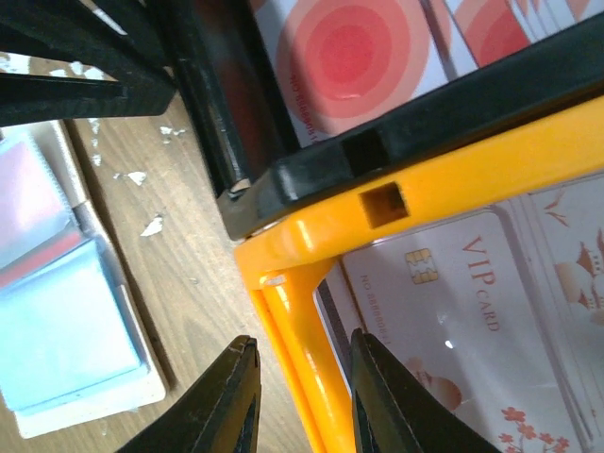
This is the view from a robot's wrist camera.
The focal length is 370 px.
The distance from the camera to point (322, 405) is 11.4 centimetres.
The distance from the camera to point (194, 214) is 16.5 centimetres.
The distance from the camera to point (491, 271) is 11.7 centimetres.
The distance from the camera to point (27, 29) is 9.1 centimetres.
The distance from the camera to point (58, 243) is 18.1 centimetres.
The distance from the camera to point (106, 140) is 17.4 centimetres.
